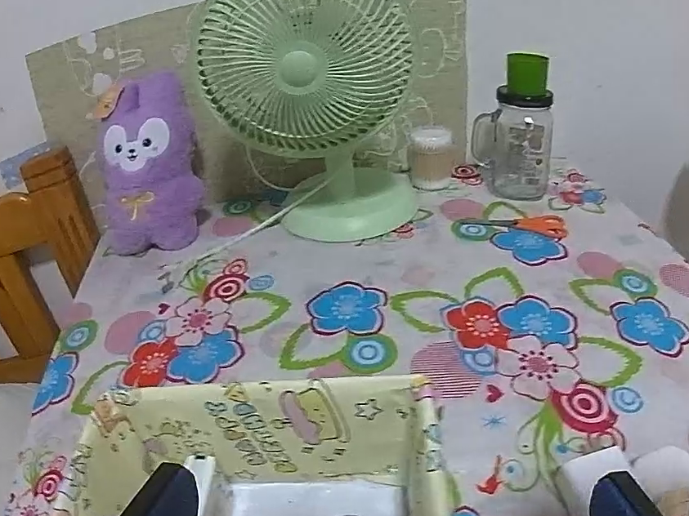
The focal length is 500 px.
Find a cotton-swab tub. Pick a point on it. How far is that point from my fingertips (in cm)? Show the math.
Where the fingertips would meet: at (389, 460), depth: about 13.1 cm
Cotton-swab tub: at (432, 158), depth: about 63.6 cm
Ahead = object depth - fingertip depth = 63.6 - 13.1 = 50.5 cm
Right of the fingertips: about 5.7 cm
Down from the fingertips: about -26.0 cm
Straight-line distance = sqrt(ahead^2 + right^2 + down^2) = sqrt(50.5^2 + 5.7^2 + (-26.0)^2) = 57.1 cm
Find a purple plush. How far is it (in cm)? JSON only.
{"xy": [149, 166], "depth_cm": 52.4}
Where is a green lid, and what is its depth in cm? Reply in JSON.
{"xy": [528, 75], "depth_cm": 52.8}
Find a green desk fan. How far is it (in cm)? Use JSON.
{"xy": [304, 85], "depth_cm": 40.9}
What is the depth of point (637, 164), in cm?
80.0
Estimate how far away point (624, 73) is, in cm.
68.0
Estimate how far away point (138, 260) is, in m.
0.573
